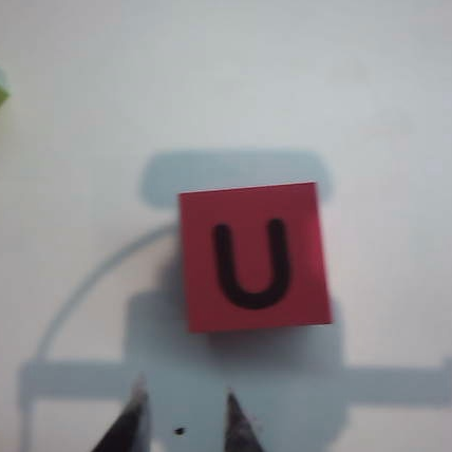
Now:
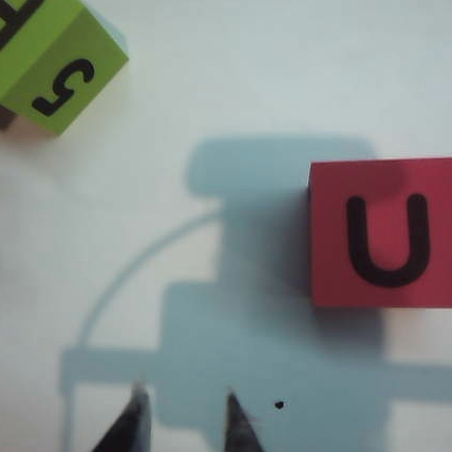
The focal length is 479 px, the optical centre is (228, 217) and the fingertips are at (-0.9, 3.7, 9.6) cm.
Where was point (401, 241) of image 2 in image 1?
[264, 264]
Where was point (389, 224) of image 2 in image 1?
[252, 249]
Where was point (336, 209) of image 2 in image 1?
[204, 237]
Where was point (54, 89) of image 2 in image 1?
out of view
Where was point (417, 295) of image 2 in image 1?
[281, 315]
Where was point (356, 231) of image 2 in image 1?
[223, 258]
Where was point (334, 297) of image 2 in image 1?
[207, 322]
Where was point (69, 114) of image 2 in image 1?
out of view
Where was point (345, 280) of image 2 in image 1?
[217, 305]
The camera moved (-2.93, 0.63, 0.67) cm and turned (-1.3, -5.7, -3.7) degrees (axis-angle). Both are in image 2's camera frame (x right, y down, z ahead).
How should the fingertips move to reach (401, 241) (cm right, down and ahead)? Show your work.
Same point in image 1: (264, 264)
Lens distortion: small
With the camera's turn undone = (264, 264) rotated by (1.3, 5.7, 3.7) degrees = (309, 257)
Shift in x = 309 - 401 = -92 px
Pixels from centre = 309 - 228 = 81 px
Depth = (focal length · move right - pixels from centre · move ahead) / shift = (479 · (-2.93) - 81 · 0.67) / (-92) = (-1403.47 - 54.27) / (-92) = -1457.74 / (-92) = 15.8 cm
Right of the camera = (x - centre x) · depth / focal length = (401 - 228) · 15.8 / 479 = 5.7 cm
Down from the camera = (y - centre y) · depth / focal length = (241 - 217) · 15.8 / 479 = 0.8 cm
Offset = (right, down, depth) - fingertips = (5.7, 0.8, 15.8) - (-0.9, 3.7, 9.6) = (6.6, -2.9, 6.2) cm
Between the fingers? no
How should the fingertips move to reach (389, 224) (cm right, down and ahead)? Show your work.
Same point in image 1: (252, 249)
Lens distortion: small
With the camera's turn undone = (252, 249) rotated by (1.3, 5.7, 3.7) degrees = (298, 241)
Shift in x = 298 - 389 = -91 px
Pixels from centre = 298 - 228 = 70 px
Depth = (focal length · move right - pixels from centre · move ahead) / shift = (479 · (-2.93) - 70 · 0.67) / (-91) = (-1403.47 - 46.9) / (-91) = -1450.37 / (-91) = 15.9 cm
Right of the camera = (x - centre x) · depth / focal length = (389 - 228) · 15.9 / 479 = 5.3 cm
Down from the camera = (y - centre y) · depth / focal length = (224 - 217) · 15.9 / 479 = 0.2 cm
Offset = (right, down, depth) - fingertips = (5.3, 0.2, 15.9) - (-0.9, 3.7, 9.6) = (6.2, -3.5, 6.3) cm
Between the fingers? no
